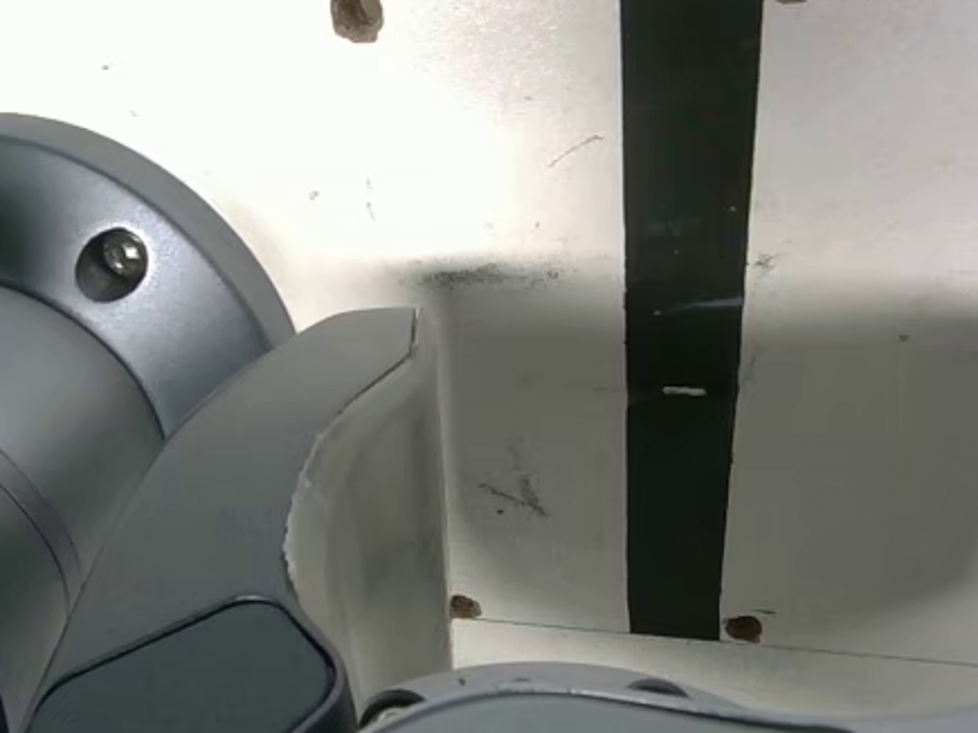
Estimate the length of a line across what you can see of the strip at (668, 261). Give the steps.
Physical size ≈ 2.0 cm
Endpoints: (626, 259), (745, 266)
Apparent size = √((745 - 626)² + (266 - 259)²) = 119 px
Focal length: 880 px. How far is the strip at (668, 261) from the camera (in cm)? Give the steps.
Depth = focal length × physical size / apparent size = 880 × 2.0 / 119 = 14.8 cm
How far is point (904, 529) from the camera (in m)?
0.17
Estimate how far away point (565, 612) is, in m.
0.20
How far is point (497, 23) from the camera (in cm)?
13.3
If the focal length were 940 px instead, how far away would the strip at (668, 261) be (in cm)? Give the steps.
Depth = focal length × physical size / apparent size = 940 × 2.0 / 119 = 15.8 cm
